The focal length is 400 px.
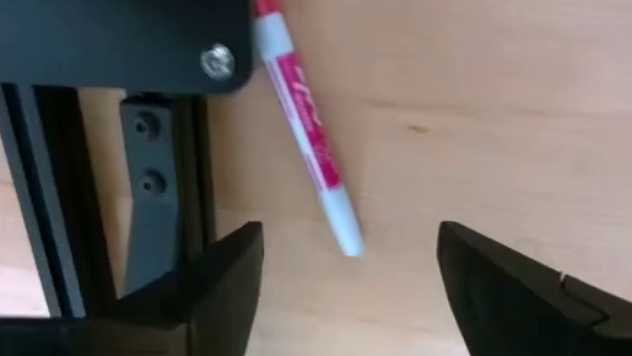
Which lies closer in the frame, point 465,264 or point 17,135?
point 465,264

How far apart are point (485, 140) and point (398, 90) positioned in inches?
1.39

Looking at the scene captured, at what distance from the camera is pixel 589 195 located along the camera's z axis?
0.467 feet

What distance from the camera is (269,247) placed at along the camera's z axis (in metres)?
0.178

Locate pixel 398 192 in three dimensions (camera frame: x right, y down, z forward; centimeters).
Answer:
(3.1, 0.5, 15.5)

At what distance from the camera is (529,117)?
135 millimetres

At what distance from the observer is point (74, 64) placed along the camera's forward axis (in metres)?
0.122

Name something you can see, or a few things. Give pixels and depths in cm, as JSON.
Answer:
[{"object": "black frame rail", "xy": [157, 189], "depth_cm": 13.6}, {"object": "red-and-white marker", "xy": [301, 109], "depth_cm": 14.1}]

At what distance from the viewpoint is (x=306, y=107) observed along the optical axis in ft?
0.464

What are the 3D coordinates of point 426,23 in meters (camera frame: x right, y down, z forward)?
(0.036, -0.050, 0.129)

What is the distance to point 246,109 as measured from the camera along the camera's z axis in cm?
15.2

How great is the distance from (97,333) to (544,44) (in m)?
0.140

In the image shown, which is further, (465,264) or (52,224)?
(52,224)

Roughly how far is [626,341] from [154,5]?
12.5cm

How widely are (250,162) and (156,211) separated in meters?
0.041

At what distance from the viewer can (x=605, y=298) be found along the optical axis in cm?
7.2

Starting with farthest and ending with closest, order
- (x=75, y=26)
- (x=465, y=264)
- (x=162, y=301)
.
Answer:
(x=75, y=26), (x=465, y=264), (x=162, y=301)

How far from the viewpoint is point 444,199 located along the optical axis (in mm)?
152
